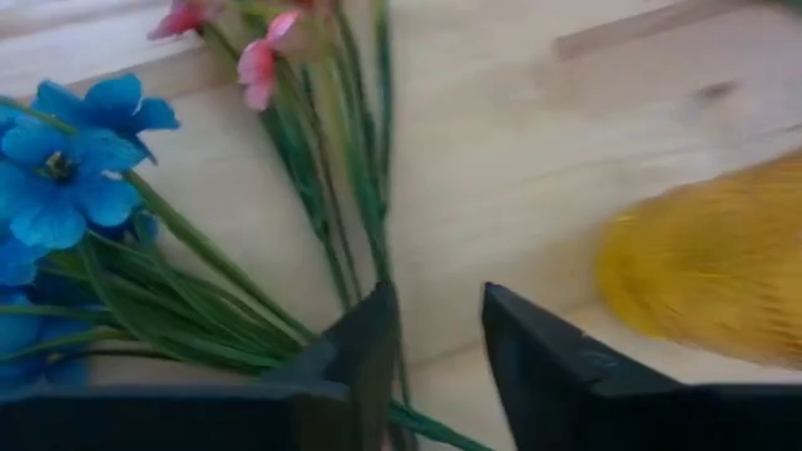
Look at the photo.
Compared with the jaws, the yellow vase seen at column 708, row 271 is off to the right.
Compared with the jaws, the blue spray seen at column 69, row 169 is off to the left.
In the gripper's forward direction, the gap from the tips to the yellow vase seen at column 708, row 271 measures 1.4cm.
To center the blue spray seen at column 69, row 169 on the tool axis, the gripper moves 10.5cm to the left and 3.2cm up.
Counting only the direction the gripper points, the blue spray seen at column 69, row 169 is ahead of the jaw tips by 1.6cm.
